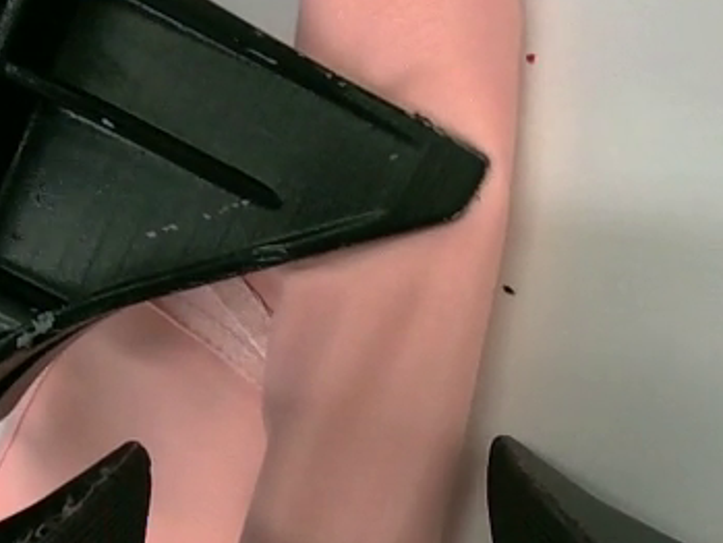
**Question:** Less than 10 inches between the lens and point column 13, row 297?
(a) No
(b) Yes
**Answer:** b

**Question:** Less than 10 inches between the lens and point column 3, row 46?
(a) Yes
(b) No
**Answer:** a

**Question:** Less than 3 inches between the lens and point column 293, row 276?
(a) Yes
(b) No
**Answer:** b

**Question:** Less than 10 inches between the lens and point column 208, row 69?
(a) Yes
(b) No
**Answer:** a

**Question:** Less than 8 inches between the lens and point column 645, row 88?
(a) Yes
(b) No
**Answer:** a

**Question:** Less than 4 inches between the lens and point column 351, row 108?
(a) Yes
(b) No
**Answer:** b

